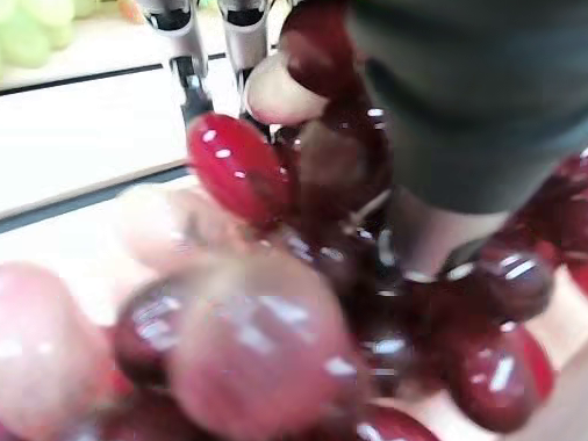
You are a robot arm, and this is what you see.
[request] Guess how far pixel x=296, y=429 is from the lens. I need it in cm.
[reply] It's roughly 7 cm from the lens.
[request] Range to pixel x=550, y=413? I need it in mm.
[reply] 125 mm or so.
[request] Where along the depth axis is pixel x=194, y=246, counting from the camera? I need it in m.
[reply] Around 0.11 m.
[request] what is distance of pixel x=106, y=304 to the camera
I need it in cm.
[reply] I'd say 13 cm.
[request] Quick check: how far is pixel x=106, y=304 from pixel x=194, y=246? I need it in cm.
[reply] Approximately 5 cm.
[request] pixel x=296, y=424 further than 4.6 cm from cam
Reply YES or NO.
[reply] YES.
